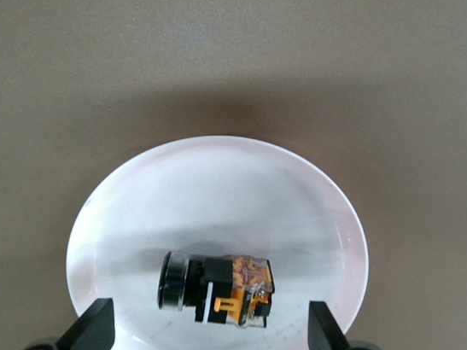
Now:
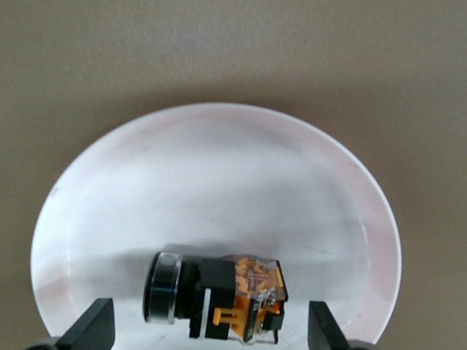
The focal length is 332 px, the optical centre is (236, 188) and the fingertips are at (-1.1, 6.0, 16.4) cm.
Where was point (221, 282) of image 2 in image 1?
[221, 277]
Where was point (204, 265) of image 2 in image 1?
[207, 263]
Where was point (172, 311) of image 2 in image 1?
[181, 300]
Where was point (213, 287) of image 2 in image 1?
[215, 281]
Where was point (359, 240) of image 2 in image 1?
[335, 245]
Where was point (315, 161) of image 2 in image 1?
[298, 180]
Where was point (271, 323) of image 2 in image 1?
[261, 310]
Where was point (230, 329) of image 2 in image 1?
[228, 315]
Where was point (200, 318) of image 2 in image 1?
[203, 306]
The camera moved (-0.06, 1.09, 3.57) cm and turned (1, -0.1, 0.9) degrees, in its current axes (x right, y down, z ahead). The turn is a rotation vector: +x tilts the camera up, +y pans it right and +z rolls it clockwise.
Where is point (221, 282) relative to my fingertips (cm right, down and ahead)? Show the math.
Match in image 1: (221, 277)
Lens distortion: small
Corrected for the turn = (221, 277) rotated by (-1, 0.1, -0.9) degrees = (223, 283)
Disparity in x = 223 − 221 = 2 px, too small to triangulate
Depth ≈ 15.5 cm
Right of the camera = (x − centre x) × depth / focal length = (221 − 236) × 15.5 / 332 = -0.7 cm
Down from the camera = (y − centre y) × depth / focal length = (282 − 188) × 15.5 / 332 = 4.4 cm
Offset = (right, down, depth) − fingertips = (-0.7, 4.4, 15.5) − (-1.1, 6.0, 16.4) = (0.4, -1.6, -0.9) cm
Between the fingers? maybe
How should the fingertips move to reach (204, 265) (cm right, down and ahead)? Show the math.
Match in image 1: (207, 263)
Lens distortion: small
Corrected for the turn = (207, 263) rotated by (-1, 0.1, -0.9) degrees = (209, 270)
Disparity in x = 209 − 204 = 5 px, too small to triangulate
Depth ≈ 16.5 cm
Right of the camera = (x − centre x) × depth / focal length = (204 − 236) × 16.5 / 332 = -1.6 cm
Down from the camera = (y − centre y) × depth / focal length = (265 − 188) × 16.5 / 332 = 3.8 cm
Offset = (right, down, depth) − fingertips = (-1.6, 3.8, 16.5) − (-1.1, 6.0, 16.4) = (-0.5, -2.2, 0.1) cm
Between the fingers? no
